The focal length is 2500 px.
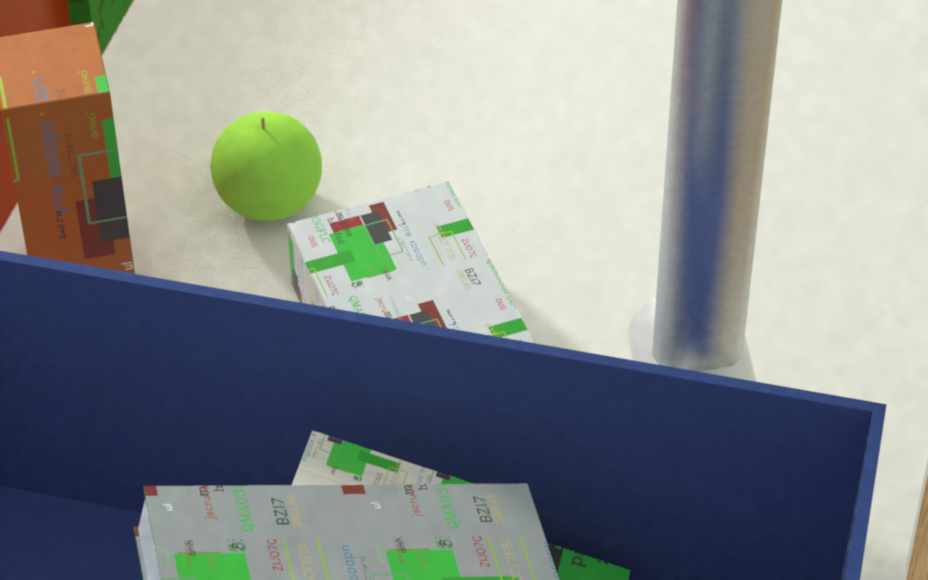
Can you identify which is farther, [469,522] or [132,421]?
[132,421]

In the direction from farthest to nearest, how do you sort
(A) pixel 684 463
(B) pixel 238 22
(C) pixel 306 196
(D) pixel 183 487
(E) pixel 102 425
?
(B) pixel 238 22 > (C) pixel 306 196 > (E) pixel 102 425 > (A) pixel 684 463 > (D) pixel 183 487

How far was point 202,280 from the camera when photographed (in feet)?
5.673

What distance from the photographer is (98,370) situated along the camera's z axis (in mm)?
1492

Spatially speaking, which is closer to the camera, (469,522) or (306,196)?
(469,522)

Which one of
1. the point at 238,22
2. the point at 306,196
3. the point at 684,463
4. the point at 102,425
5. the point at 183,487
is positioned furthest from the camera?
the point at 238,22

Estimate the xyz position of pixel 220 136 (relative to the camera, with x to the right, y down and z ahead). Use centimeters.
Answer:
(-17.0, -10.7, 174.5)

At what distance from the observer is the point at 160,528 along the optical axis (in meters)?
1.295

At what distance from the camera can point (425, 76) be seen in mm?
1872

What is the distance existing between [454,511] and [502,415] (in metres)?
0.098

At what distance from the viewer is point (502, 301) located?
5.362 ft

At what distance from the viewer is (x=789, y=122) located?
6.032 feet

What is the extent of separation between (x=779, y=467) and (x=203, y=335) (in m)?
0.338

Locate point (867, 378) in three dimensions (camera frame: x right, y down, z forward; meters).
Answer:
(0.269, 0.059, 1.670)

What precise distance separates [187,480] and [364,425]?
0.143m

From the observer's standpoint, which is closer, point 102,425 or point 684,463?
point 684,463

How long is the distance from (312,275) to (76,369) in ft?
0.690

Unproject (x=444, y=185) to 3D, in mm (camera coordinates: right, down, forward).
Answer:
(-13, -71, 1707)

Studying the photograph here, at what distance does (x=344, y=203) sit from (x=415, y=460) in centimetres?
34.2

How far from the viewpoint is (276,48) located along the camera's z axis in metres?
1.893

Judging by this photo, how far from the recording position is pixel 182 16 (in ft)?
6.293

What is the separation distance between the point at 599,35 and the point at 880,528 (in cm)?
49.7

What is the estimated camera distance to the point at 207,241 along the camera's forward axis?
175.5 cm
